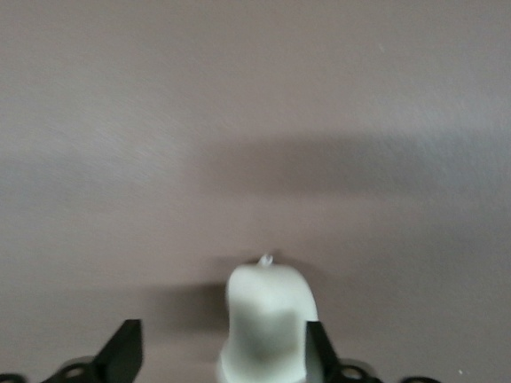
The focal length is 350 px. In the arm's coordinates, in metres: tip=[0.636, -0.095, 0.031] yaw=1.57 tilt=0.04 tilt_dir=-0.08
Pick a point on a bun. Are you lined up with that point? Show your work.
Bun: at (268, 332)
Going straight down, the gripper lands at: (224, 330)
Error right in the picture ≈ 0.022 m
Error up in the picture ≈ 0.007 m
Picture right, in the arm's axes = (cos(yaw), sin(yaw)) = (cos(1.57), sin(1.57)) = (0.001, 1.000)
Picture up, in the arm's axes = (-sin(yaw), cos(yaw)) = (-1.000, 0.001)
Move = error right · picture right + error up · picture up = 0.022 · (0.001, 1.000) + 0.007 · (-1.000, 0.001) = (-0.007, 0.022) m
New position = tip + move = (0.636, -0.095) + (-0.007, 0.022) = (0.629, -0.073) m
Distance to move = √((-0.007)² + 0.022²) = 0.023 m
Lined up (within 0.02 m)? 0.023 ≥ 0.02, so no
